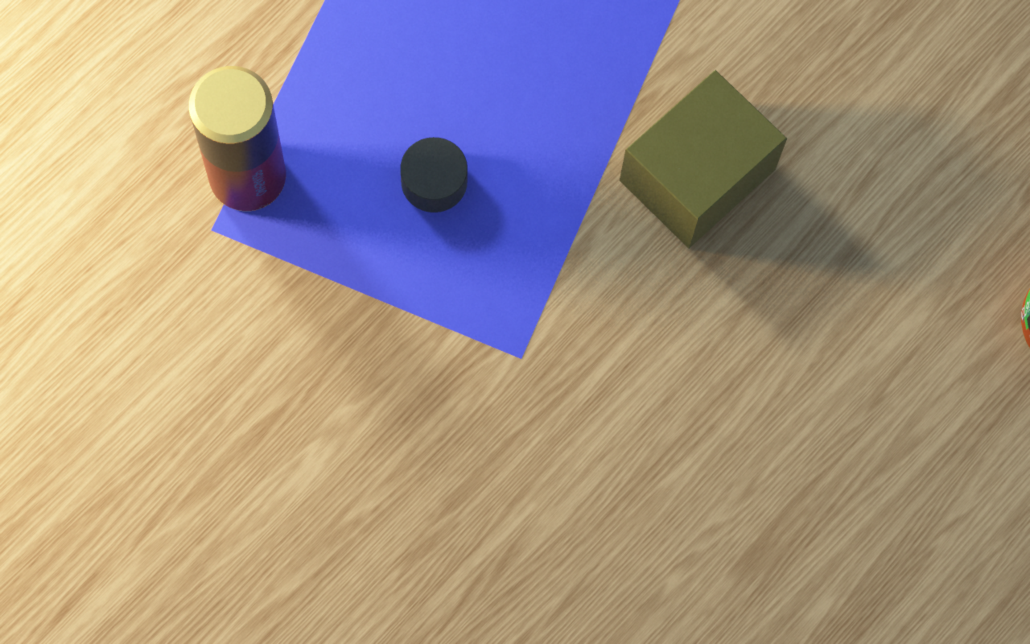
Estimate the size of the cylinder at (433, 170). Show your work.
Actual size ≈ 5.1 cm
Edges: (433, 137), (433, 212)
Size in pixels = 212 − 137 = 75 px
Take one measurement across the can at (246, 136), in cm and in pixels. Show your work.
Actual size ≈ 5.1 cm
Edges: (198, 146), (277, 130)
Size in pixels = √((277 − 198)² + (146 − 130)²) = 81 px
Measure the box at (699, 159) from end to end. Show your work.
Actual size ≈ 10.1 cm
Edges: (647, 208), (756, 108)
Size in pixels = √((756 − 647)² + (208 − 108)²) = 148 px
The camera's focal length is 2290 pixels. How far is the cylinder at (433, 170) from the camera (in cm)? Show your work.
Distance = focal length × actual size / size in pixels = 2290 × 5.1 / 75 = 155.7 cm
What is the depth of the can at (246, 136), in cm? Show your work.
Distance = focal length × actual size / size in pixels = 2290 × 5.1 / 81 = 144.2 cm
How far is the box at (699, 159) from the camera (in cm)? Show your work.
Distance = focal length × actual size / size in pixels = 2290 × 10.1 / 148 = 156.3 cm
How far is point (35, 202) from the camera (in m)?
1.571
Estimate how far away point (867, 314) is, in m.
1.563
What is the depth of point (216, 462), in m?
1.520
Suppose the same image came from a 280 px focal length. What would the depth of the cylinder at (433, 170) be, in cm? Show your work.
Distance = focal length × actual size / size in pixels = 280 × 5.1 / 75 = 19.0 cm
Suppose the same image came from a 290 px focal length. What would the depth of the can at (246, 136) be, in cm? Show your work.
Distance = focal length × actual size / size in pixels = 290 × 5.1 / 81 = 18.3 cm
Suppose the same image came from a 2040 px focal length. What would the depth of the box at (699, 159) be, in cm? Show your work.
Distance = focal length × actual size / size in pixels = 2040 × 10.1 / 148 = 139.2 cm
